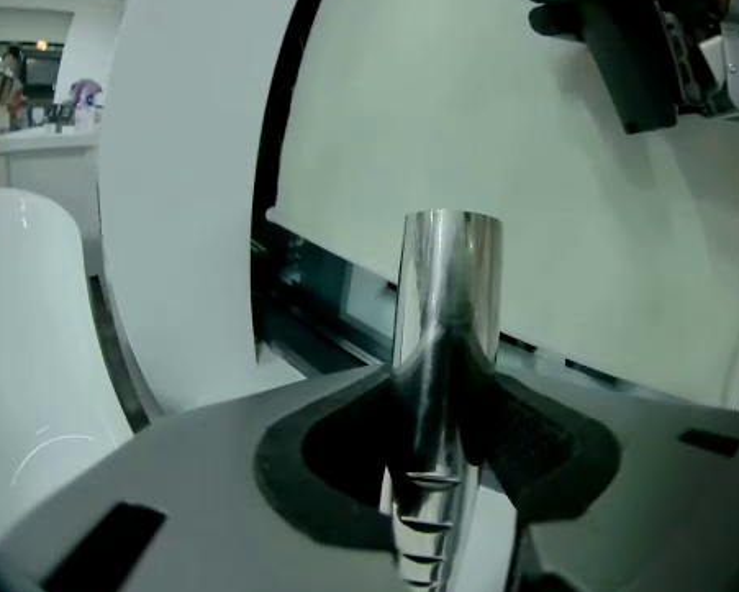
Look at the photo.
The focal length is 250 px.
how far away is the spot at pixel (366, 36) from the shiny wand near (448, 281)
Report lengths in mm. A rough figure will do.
309 mm
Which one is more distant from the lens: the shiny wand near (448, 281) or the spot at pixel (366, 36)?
the spot at pixel (366, 36)
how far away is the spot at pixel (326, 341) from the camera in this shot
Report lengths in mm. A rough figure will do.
549 mm
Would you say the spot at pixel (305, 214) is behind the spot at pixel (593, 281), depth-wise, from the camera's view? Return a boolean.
true
